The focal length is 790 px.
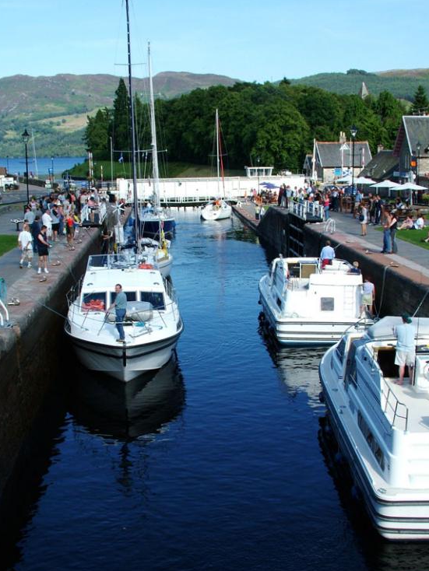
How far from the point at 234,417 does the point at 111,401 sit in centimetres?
429

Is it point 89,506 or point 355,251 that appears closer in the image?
point 89,506

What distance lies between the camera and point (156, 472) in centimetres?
1887

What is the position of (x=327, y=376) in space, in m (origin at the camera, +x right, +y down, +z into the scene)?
(3.19, 2.56, 22.19)

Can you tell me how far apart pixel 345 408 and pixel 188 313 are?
18138 mm

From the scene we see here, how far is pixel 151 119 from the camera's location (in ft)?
213

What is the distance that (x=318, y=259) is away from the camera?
33550 millimetres

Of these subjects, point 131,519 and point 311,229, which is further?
point 311,229

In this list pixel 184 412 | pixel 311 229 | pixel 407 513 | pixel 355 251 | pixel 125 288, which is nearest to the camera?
pixel 407 513

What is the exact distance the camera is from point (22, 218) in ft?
179

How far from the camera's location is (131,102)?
3470cm

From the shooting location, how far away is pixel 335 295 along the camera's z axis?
2942 cm

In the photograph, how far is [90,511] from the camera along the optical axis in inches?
667

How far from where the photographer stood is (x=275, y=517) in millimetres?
16258

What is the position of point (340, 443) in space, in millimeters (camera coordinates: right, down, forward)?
(3049, 3811, 18995)

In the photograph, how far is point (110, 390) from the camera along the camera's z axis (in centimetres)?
2536

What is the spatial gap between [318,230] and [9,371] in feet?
96.9

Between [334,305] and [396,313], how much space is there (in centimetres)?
243

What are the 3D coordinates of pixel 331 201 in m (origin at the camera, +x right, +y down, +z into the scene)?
(9.23, -6.61, 62.29)

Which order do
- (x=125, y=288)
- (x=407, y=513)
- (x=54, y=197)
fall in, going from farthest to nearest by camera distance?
(x=54, y=197), (x=125, y=288), (x=407, y=513)

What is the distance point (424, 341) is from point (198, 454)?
6.25 meters

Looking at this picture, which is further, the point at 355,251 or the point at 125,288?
the point at 355,251

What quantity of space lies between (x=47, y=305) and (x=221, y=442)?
9.04 m
